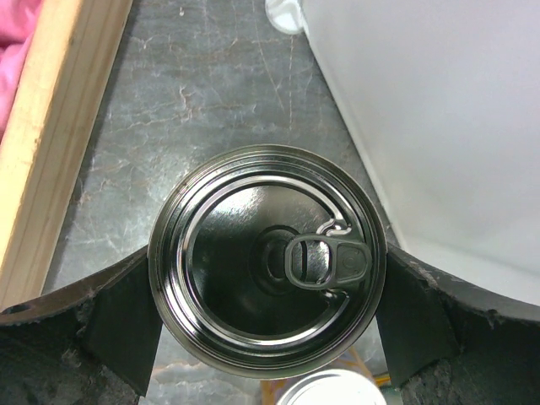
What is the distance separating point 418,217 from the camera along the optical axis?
0.612ft

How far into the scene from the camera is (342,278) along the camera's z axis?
0.390ft

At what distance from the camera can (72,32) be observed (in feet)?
0.516

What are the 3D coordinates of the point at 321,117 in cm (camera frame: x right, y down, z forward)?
(3.1, -5.8, 22.6)

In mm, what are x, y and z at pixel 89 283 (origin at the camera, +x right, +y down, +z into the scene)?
(-53, 24, 94)

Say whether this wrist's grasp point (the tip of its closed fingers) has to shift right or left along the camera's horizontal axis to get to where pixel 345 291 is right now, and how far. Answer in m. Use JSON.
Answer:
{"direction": "right", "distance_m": 0.028}

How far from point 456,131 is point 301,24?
13.2 cm

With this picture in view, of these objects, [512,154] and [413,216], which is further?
[413,216]

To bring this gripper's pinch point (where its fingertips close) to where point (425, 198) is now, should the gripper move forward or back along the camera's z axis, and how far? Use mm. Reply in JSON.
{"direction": "forward", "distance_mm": 20}

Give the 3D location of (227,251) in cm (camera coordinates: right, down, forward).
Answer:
(-1.7, 1.8, 12.0)

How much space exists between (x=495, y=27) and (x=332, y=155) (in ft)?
0.466

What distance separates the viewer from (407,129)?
15.5cm

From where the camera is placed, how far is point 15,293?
0.595 ft

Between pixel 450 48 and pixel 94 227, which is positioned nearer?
pixel 450 48

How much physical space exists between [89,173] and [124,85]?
0.200 feet

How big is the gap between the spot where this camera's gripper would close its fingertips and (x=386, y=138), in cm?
8.8

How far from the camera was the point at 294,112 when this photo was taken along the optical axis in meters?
0.224

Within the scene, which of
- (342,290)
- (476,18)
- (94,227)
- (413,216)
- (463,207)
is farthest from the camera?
(94,227)

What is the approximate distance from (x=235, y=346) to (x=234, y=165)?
0.064 m

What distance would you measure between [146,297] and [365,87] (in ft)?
0.474

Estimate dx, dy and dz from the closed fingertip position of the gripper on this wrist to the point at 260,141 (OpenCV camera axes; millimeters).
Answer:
(-8, -60, 73)

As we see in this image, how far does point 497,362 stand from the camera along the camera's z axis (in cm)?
6.0

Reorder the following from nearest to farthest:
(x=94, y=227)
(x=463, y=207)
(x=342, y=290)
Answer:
(x=342, y=290), (x=463, y=207), (x=94, y=227)

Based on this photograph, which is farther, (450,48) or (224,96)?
(224,96)

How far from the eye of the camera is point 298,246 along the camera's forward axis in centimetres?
12.0

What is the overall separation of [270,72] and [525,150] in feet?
0.525

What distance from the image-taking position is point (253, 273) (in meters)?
0.121
